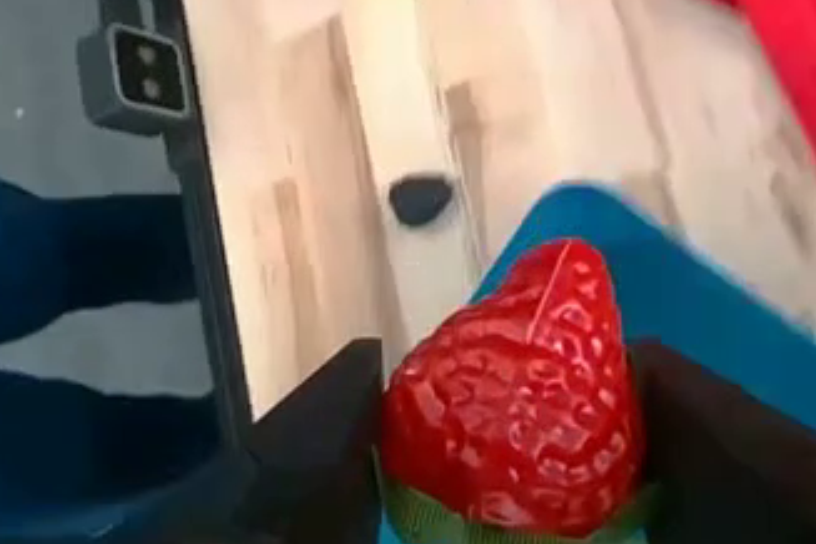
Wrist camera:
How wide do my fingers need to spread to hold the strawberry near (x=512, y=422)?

1.1 in.

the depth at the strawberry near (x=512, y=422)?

3.3 in.

